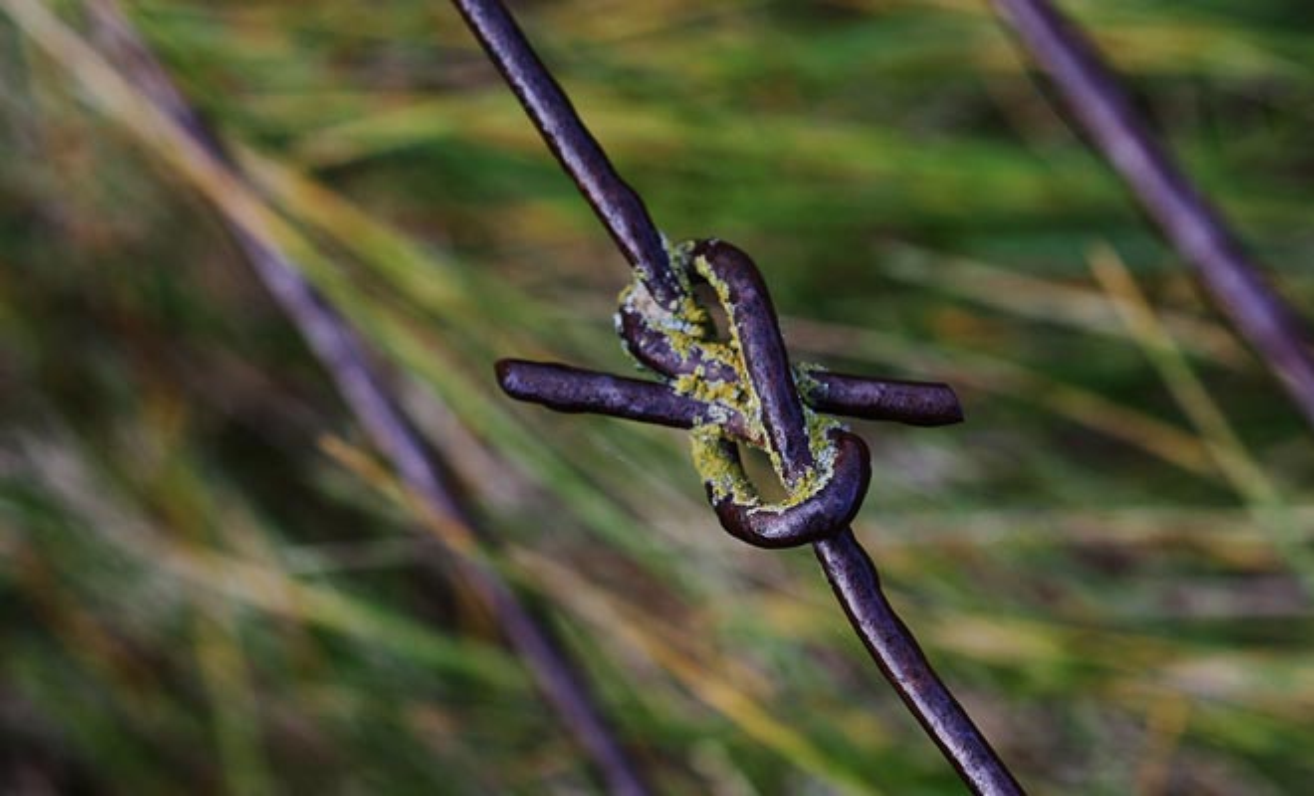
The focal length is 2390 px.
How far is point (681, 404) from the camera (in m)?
0.23
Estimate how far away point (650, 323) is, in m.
0.23
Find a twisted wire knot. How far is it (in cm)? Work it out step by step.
Location: (737, 398)
Edge pixels: (498, 363), (869, 462)
Apparent size = √((869 - 498)² + (462 - 363)²) = 384 px
Physical size ≈ 3.6 cm
Depth = focal length × physical size / apparent size = 2390 × 3.6 / 384 = 22.4 cm
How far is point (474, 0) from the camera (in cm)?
23.7
